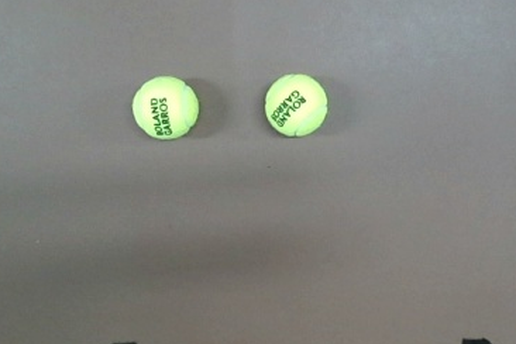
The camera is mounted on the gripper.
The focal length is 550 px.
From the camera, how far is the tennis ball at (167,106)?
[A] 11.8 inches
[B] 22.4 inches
[B]
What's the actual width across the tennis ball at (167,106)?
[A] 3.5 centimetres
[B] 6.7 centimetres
[B]
